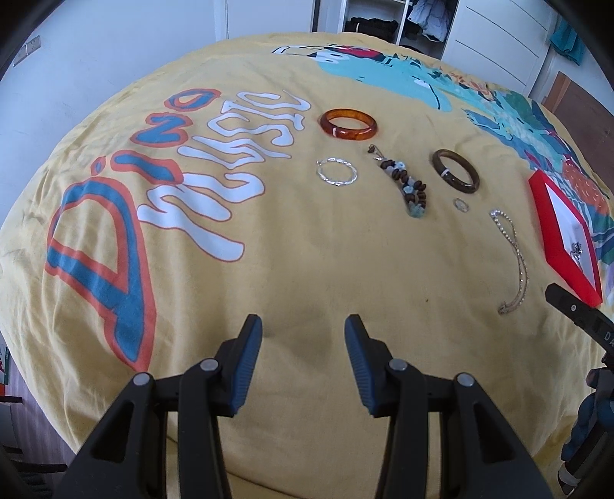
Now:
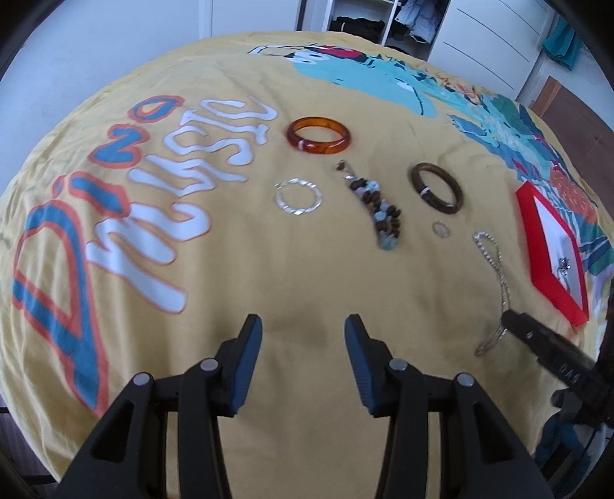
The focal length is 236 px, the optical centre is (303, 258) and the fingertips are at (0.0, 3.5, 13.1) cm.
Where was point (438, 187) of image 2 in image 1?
[457, 170]
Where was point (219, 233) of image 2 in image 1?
[272, 196]
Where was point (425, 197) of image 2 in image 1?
[445, 177]
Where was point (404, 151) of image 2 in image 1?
[424, 140]
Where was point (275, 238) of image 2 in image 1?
[321, 202]
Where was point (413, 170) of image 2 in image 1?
[434, 155]
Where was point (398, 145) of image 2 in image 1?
[418, 134]
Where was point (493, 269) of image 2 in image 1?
[509, 243]
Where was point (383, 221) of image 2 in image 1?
[411, 194]
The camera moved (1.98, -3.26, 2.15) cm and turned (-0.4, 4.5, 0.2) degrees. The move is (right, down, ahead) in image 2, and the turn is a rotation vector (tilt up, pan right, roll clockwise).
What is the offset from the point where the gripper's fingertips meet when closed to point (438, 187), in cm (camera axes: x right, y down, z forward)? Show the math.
Same point in image 1: (457, 170)
Lens distortion: too large to triangulate
Depth ≈ 23.8 cm
Right of the camera ≈ 16.0 cm
Down from the camera ≈ -8.5 cm
From the fingertips = (right, down, depth) - fingertips = (16.0, -8.5, 23.8) - (0.0, 3.5, 13.1) = (16.0, -12.0, 10.7) cm
Would closing now pinch that exact spot? no
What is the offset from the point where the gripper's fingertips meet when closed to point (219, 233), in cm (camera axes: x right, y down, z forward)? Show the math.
Same point in image 1: (272, 196)
Lens distortion: small
Corrected for the turn = (272, 196) rotated by (0.4, -4.5, -0.2) degrees = (253, 194)
Disparity in y = 194 - 233 = -39 px
Pixels from centre = 194 - 258 = -64 px
Depth = (focal length × move down - pixels from centre × move ahead) / disparity = (236 × (-3.26) - (-64) × 2.15) / (-39) = (-769.36 - (-137.6)) / (-39) = -631.76 / (-39) = 16.2 cm
Right of the camera ≈ -6.1 cm
Down from the camera ≈ -1.8 cm
From the fingertips = (right, down, depth) - fingertips = (-6.1, -1.8, 16.2) - (0.0, 3.5, 13.1) = (-6.1, -5.3, 3.1) cm
Would closing now pinch that exact spot? no
